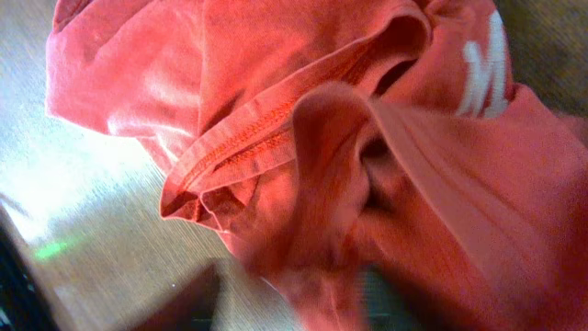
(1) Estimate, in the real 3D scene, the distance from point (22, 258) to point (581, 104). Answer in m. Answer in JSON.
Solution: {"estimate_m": 0.486}
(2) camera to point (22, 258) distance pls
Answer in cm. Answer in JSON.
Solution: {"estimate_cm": 33.0}
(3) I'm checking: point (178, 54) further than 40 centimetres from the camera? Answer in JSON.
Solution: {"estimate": false}
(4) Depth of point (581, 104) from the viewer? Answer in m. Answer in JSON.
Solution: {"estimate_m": 0.119}
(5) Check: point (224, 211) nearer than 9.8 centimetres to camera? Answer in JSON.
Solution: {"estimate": false}
